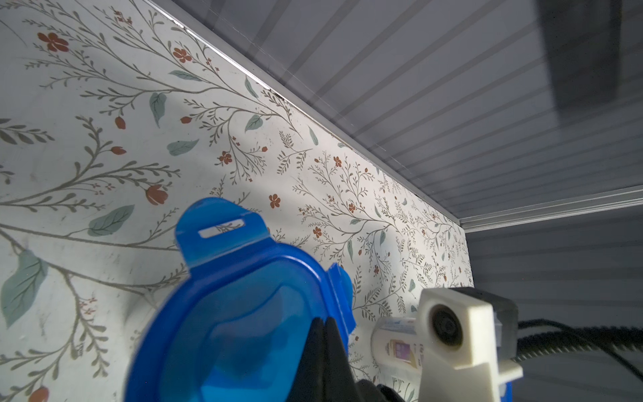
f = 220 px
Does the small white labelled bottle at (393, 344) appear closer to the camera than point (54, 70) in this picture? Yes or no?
No.
